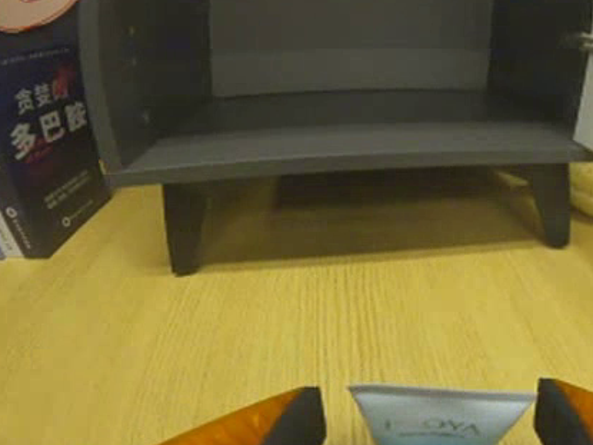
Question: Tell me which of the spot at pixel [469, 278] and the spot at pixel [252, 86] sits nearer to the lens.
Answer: the spot at pixel [469, 278]

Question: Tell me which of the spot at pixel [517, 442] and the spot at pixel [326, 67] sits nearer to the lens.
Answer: the spot at pixel [517, 442]

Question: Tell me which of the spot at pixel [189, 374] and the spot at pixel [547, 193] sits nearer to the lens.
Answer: the spot at pixel [189, 374]

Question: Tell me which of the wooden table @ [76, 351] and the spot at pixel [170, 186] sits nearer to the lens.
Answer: the wooden table @ [76, 351]

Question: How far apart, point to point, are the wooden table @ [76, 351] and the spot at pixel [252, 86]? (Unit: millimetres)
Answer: approx. 485mm

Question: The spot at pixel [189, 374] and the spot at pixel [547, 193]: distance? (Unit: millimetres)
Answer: approx. 364mm

